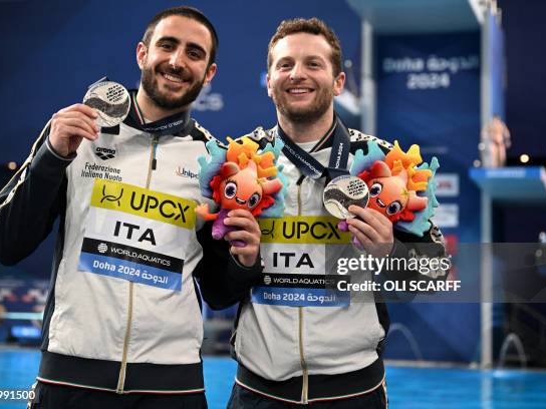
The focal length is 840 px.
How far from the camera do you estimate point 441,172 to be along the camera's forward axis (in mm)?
14245

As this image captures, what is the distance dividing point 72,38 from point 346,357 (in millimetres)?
15770

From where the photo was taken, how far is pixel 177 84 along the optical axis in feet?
9.60

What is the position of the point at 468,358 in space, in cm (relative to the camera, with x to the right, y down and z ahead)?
(322, 254, 1386)

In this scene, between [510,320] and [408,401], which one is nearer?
[408,401]

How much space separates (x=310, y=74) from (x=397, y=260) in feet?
2.34

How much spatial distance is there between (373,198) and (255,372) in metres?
0.74

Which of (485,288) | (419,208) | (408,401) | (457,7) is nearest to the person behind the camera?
(419,208)

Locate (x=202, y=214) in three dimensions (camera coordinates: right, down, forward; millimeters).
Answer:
(-231, 31, 2736)

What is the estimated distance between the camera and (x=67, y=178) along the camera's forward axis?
112 inches

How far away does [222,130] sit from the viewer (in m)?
16.2

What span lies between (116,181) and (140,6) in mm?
15032

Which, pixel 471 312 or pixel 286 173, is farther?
pixel 471 312

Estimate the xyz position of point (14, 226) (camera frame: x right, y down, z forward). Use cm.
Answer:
(-82, 7, 267)

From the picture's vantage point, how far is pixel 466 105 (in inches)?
559

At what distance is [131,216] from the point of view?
282 cm

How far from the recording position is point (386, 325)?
9.99 ft

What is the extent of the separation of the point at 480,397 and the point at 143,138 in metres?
7.36

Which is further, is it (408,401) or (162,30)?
(408,401)

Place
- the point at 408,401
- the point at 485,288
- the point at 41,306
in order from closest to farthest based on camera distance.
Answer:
the point at 485,288 < the point at 408,401 < the point at 41,306

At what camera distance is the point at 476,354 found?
13809 millimetres

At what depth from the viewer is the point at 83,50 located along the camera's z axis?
56.9 feet

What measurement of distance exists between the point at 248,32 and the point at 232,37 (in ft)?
1.09
